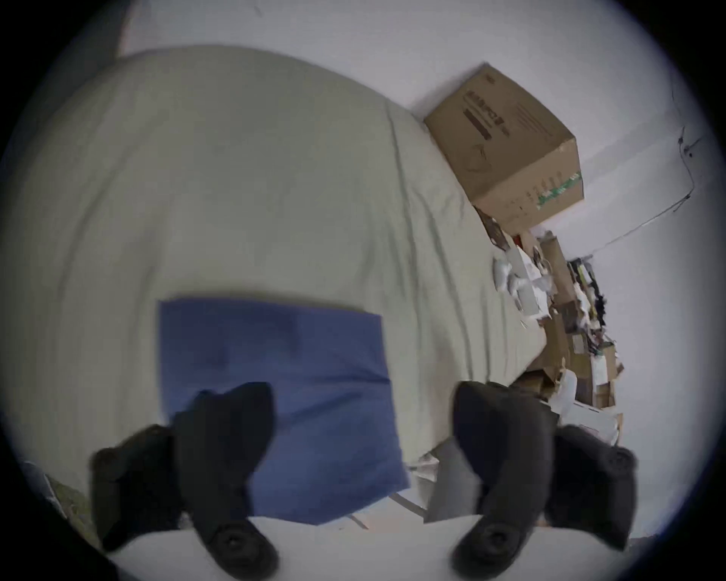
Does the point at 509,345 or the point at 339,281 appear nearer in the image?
the point at 339,281

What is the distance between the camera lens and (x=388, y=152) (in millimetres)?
474

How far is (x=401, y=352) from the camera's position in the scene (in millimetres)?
279

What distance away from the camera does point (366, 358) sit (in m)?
0.24

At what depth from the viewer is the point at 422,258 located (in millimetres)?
374

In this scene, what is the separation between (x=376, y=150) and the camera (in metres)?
0.45

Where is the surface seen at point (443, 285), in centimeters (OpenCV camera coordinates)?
(15.0, -1.1, 38.3)

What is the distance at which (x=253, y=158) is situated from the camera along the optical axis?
0.25 metres

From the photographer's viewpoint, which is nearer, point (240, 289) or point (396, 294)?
point (240, 289)

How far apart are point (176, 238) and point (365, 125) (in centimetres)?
55.1

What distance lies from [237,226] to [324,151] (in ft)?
0.77

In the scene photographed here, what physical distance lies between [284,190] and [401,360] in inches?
11.09

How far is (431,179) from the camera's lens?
0.55 m

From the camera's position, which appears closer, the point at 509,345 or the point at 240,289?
the point at 240,289

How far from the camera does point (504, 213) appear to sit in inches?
30.26

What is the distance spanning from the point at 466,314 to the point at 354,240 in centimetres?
26.9

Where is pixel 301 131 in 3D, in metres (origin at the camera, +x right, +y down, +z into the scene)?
(-0.119, -0.308, 0.330)

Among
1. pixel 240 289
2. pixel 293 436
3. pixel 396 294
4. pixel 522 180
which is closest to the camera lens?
pixel 293 436

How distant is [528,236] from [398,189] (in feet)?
3.81

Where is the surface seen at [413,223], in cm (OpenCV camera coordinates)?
(9.8, -13.4, 40.2)

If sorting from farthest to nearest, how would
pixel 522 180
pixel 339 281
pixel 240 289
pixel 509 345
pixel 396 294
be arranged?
pixel 522 180, pixel 509 345, pixel 396 294, pixel 339 281, pixel 240 289

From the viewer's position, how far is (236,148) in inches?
9.51

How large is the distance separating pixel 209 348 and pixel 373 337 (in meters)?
0.18
